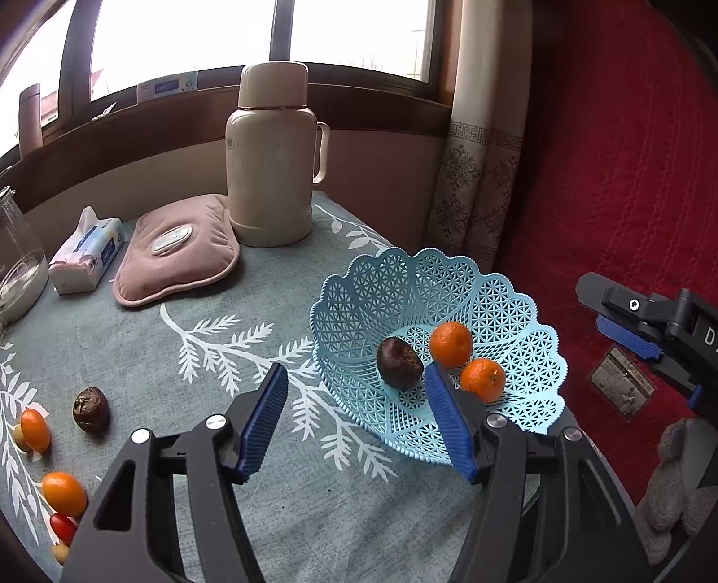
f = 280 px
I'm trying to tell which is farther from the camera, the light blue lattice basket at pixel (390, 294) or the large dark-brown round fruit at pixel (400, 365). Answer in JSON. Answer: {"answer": "light blue lattice basket"}
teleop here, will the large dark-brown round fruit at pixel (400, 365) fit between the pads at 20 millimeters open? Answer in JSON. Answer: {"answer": false}
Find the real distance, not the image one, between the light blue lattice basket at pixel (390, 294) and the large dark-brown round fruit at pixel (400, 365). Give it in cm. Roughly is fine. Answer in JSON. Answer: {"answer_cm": 9}
